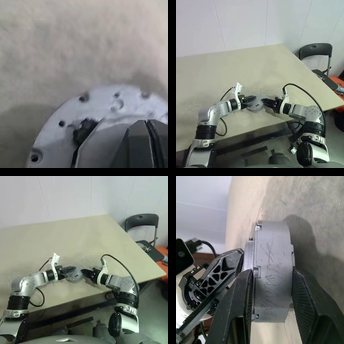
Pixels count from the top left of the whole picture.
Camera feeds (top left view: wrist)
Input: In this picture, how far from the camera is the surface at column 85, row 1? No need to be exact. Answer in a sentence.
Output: I'd estimate 22 centimetres.
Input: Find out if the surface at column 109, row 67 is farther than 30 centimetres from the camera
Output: no
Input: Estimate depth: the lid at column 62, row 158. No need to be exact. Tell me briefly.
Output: Somewhere near 10 centimetres.
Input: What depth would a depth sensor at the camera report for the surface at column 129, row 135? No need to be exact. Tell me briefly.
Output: 8 centimetres.
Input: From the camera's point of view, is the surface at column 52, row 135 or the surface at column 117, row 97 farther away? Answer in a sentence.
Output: The farther one is the surface at column 117, row 97.
